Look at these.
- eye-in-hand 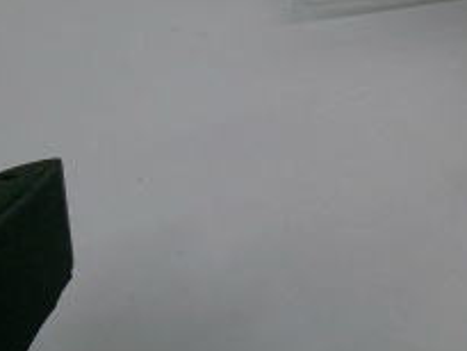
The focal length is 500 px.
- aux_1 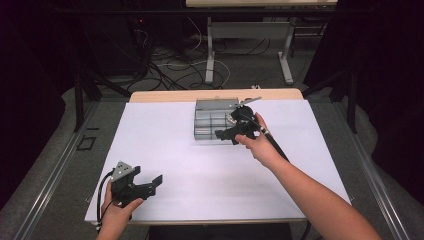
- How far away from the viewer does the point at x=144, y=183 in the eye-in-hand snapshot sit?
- The camera is 18.9 centimeters from the point at x=144, y=183 in the eye-in-hand snapshot.
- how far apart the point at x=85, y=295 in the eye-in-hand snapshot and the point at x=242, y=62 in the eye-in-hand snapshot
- The distance is about 13.4 centimeters.
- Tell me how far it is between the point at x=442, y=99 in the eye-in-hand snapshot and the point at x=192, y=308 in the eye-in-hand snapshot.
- Close to 16.7 centimeters.
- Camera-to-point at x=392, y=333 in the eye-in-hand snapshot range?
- Close to 16.4 centimeters.
